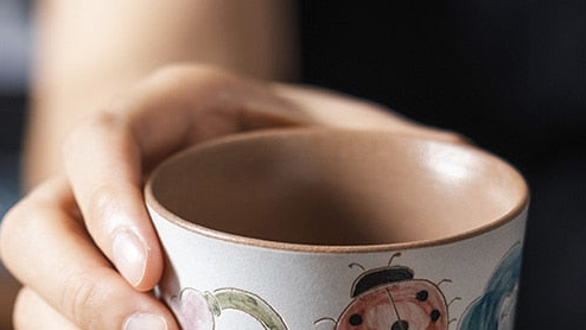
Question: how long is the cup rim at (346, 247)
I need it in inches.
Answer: Roughly 3.4 inches.

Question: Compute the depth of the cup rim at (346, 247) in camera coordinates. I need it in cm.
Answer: Roughly 47.7 centimetres.

